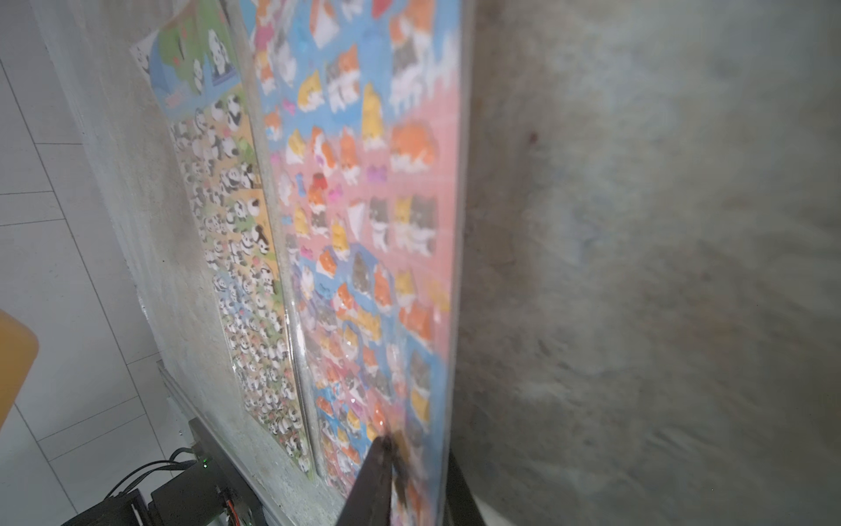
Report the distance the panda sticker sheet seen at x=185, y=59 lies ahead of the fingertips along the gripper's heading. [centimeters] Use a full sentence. The approach-axis offset between the TCP and the panda sticker sheet seen at x=185, y=59 is 9.0 cm.
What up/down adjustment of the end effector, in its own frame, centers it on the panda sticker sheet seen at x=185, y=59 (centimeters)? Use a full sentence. The up/down offset of the panda sticker sheet seen at x=185, y=59 from the tool axis, in the end effector's frame, is 11.0 cm up.
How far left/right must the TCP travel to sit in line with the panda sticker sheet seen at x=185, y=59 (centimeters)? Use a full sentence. The lateral offset of the panda sticker sheet seen at x=185, y=59 from the gripper fingertips is 9.8 cm to the left.
